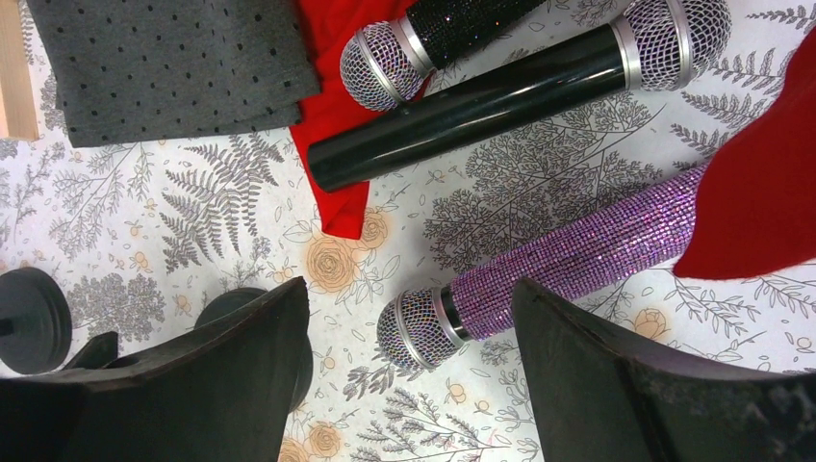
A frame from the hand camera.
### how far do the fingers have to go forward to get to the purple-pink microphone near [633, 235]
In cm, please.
Something like 5.2 cm.

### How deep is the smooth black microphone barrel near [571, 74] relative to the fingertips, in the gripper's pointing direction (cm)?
Approx. 11.5 cm.

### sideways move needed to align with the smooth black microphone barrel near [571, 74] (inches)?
My estimate is 3.2 in to the right.

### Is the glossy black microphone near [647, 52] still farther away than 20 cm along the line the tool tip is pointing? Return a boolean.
False

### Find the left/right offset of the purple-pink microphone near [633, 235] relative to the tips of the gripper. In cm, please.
It comes to 11.2 cm to the right.

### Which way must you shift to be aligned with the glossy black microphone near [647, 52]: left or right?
From what I can see, right.

